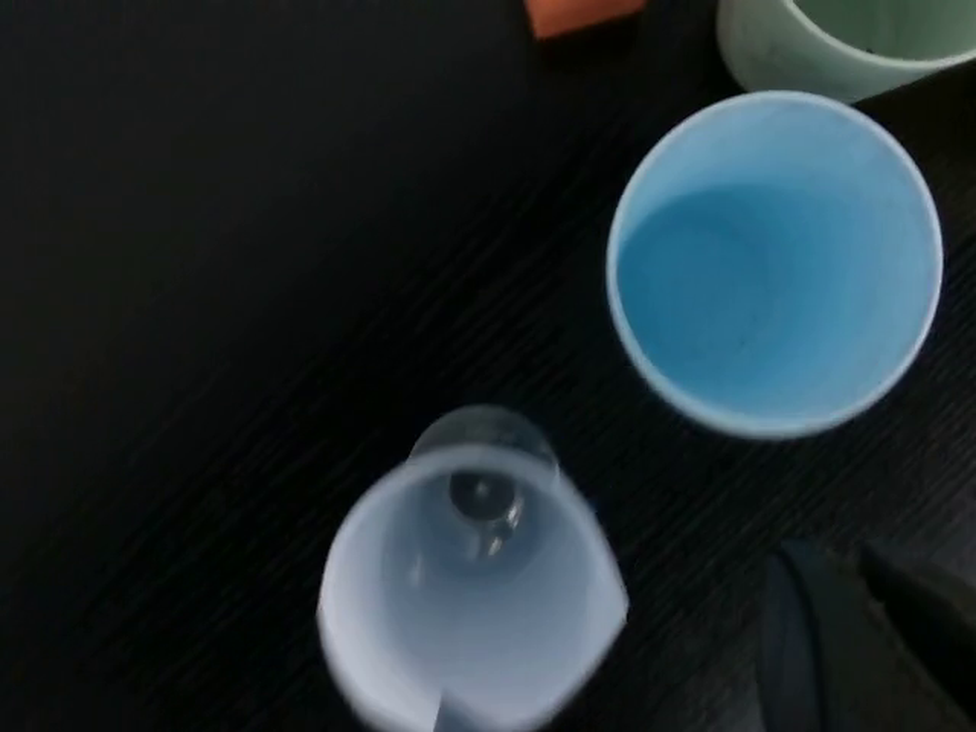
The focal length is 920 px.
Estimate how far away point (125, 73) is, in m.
0.316
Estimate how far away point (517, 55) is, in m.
0.312
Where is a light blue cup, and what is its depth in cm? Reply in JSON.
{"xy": [776, 260], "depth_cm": 29.8}
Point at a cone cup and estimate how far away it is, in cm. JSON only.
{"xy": [465, 612], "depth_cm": 23.5}
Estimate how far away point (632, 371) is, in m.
0.307
